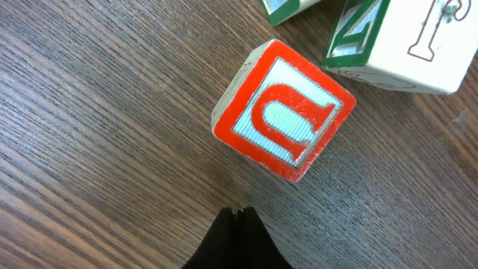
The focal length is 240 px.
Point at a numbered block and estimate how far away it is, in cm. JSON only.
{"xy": [284, 107], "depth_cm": 6.5}
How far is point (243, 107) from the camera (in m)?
0.06
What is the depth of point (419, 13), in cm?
6.3
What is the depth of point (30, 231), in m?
0.10
